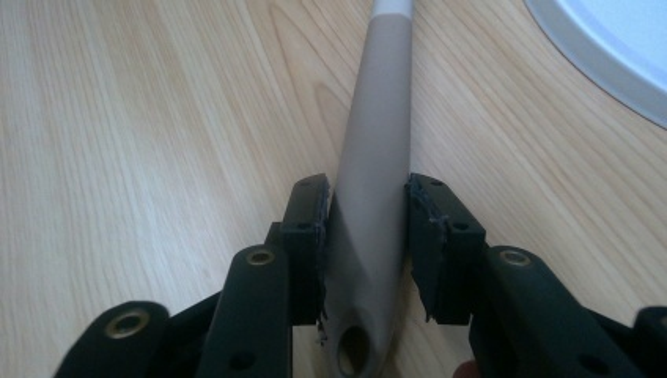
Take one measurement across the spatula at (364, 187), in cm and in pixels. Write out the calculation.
Physical size ≈ 1.9 cm
Opposite edges: (336, 185), (405, 191)
Apparent size = √((405 − 336)² + (191 − 185)²) = 69 px
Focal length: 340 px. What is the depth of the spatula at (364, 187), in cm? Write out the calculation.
Depth = focal length × physical size ÷ apparent size = 340 × 1.9 ÷ 69 = 9.4 cm
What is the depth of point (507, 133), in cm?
12.8
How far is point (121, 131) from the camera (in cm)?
12.5
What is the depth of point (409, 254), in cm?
9.2
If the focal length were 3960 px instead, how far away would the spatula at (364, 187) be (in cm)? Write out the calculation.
Depth = focal length × physical size ÷ apparent size = 3960 × 1.9 ÷ 69 = 109.0 cm
